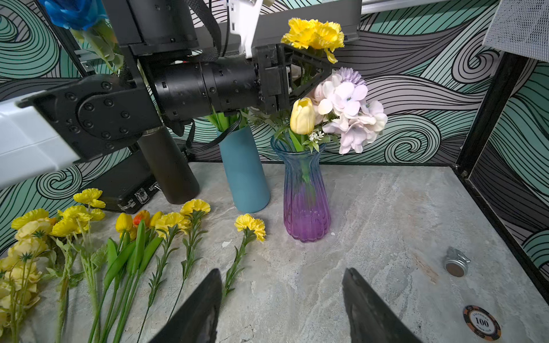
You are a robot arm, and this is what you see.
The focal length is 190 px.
Is the purple vase sitting left or right of the fingertips?
a) right
b) left
Answer:
a) right
Determine the lateral and vertical displacement of the end effector required to align it with the carnation in the tool frame.
a) right by 3.5 cm; up by 12.1 cm
b) left by 3.5 cm; up by 12.1 cm
c) right by 3.5 cm; down by 12.1 cm
d) left by 3.5 cm; down by 12.1 cm
Answer:
a) right by 3.5 cm; up by 12.1 cm
Gripper aimed at the tulip, within 2 cm?
a) Yes
b) No
Answer:
b) No
